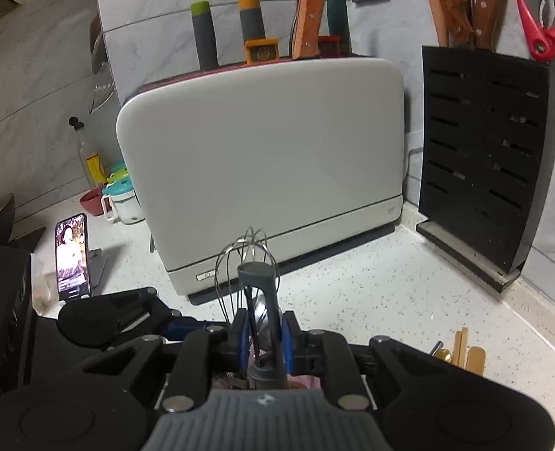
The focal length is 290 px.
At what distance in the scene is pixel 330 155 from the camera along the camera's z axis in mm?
366

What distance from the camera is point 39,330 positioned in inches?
4.75

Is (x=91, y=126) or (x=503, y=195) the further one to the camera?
(x=91, y=126)

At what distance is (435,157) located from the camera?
32.1 cm

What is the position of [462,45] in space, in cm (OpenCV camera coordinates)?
(20.0, -19.8, 23.1)

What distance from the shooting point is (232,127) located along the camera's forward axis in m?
0.302

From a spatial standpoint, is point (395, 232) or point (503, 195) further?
point (395, 232)

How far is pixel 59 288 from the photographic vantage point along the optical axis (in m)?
0.402

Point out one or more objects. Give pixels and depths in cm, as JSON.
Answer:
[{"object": "white appliance", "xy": [263, 165], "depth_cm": 33.6}, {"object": "black knife block", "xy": [487, 161], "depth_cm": 25.1}]

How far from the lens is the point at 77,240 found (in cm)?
43.6

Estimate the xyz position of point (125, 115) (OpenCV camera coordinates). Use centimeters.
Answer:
(-14.8, -11.2, 25.3)

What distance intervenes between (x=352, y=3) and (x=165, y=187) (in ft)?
1.404

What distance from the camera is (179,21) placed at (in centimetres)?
34.0

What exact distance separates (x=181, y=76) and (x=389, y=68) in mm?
267

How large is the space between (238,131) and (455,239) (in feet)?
1.004

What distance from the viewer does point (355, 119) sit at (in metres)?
0.355

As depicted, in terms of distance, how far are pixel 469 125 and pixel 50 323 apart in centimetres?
39.7

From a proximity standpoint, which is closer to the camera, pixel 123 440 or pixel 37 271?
pixel 123 440
